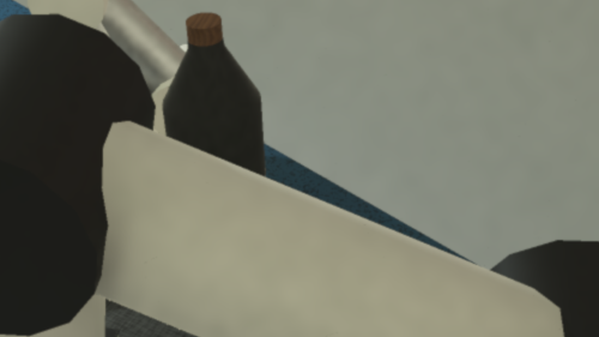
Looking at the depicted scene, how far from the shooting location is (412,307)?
0.409 metres

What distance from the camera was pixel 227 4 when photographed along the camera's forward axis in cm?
288.1

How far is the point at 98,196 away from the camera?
39.4 cm

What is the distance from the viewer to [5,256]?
389 mm

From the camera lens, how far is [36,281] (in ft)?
1.300

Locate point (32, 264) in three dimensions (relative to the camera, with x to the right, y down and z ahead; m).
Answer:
(-0.113, 0.041, 0.391)

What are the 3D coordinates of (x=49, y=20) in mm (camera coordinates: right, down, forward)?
(-120, -71, 444)

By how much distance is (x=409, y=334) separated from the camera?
407 mm

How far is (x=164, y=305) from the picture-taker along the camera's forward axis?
0.412 meters

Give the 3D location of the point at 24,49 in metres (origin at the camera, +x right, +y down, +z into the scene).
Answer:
(-0.125, -0.054, 0.421)

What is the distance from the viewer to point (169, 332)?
91.9 cm

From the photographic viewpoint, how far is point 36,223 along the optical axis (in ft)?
1.236
